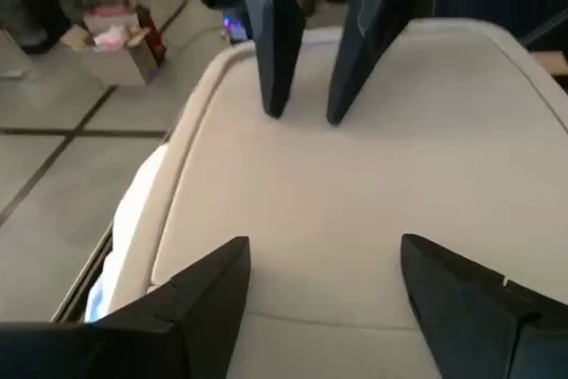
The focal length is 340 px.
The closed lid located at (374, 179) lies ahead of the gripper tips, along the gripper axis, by 0.032 m.
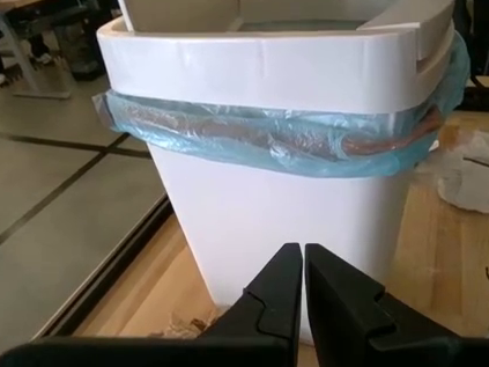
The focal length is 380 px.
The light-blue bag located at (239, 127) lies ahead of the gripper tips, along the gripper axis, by 0.114 m.
